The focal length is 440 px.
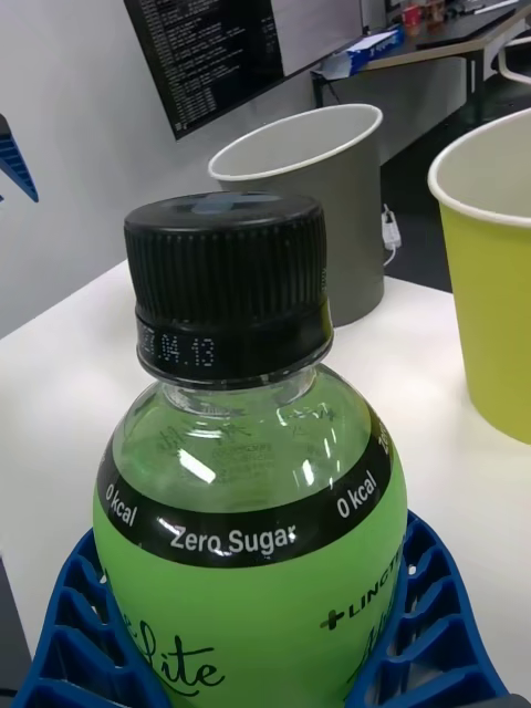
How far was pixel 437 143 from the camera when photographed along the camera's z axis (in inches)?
113.04

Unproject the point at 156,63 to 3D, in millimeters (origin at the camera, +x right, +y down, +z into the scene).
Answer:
(-335, -945, 1379)

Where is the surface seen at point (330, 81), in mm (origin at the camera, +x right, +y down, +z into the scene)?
(334, -1338, 2081)

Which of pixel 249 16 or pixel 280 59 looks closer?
pixel 249 16

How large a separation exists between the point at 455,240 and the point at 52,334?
2.506ft

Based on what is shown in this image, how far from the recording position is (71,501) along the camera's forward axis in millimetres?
499

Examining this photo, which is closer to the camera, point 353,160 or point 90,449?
point 353,160

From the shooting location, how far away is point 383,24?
205.5 centimetres

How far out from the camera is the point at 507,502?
0.35m

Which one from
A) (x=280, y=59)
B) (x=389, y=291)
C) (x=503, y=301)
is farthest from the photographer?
(x=280, y=59)

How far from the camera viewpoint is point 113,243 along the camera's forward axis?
183.6 cm

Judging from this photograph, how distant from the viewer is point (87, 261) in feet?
5.87

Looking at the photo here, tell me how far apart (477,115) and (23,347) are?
6.534 ft

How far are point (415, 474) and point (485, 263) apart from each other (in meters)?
0.20

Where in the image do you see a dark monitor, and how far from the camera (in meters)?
(209, 50), 1.481 meters

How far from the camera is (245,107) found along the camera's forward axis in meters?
2.03

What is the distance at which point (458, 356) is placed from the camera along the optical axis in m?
0.49

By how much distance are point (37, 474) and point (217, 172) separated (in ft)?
1.45
